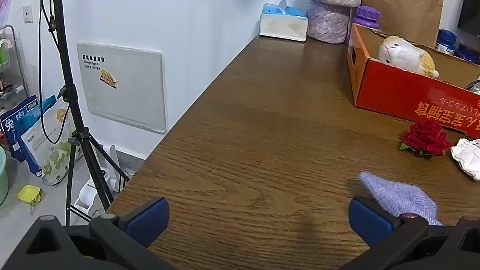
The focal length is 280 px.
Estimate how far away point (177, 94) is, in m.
0.931
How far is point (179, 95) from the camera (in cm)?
93.4
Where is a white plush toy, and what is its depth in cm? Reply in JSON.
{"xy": [396, 51], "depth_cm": 35.2}
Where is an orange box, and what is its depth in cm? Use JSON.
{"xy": [386, 89], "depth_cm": 33.8}
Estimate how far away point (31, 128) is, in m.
0.901
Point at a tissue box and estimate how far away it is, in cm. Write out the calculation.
Location: (289, 24)
Edges: (260, 19), (307, 25)
Span in the image = √((307 − 260)² + (25 − 19)²) = 47 px
True span ≈ 9.9 cm
Depth = focal length × true span ÷ span in the image = 280 × 9.9 ÷ 47 = 59.0 cm
